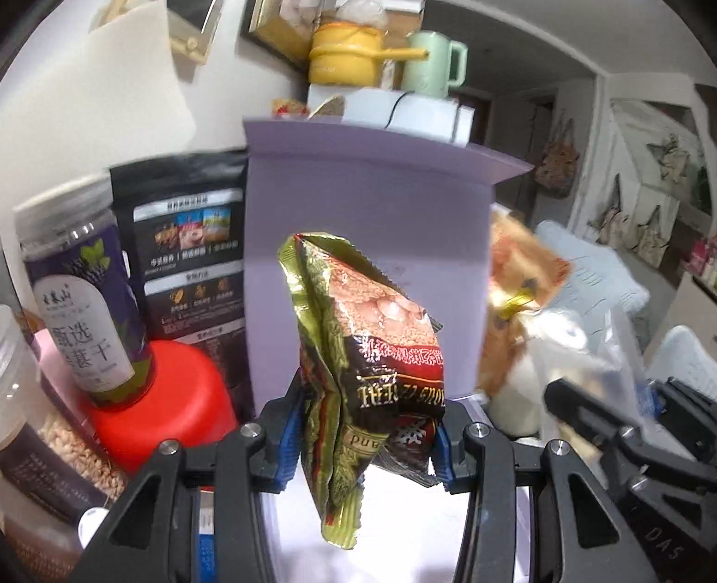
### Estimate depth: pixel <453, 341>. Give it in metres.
0.256 m

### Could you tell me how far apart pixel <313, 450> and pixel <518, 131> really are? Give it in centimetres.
348.3 cm

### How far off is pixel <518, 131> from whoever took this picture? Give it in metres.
2.427 m

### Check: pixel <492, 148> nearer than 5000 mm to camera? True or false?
true

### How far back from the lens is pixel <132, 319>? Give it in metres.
0.113 m

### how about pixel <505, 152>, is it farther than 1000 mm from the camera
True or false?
true

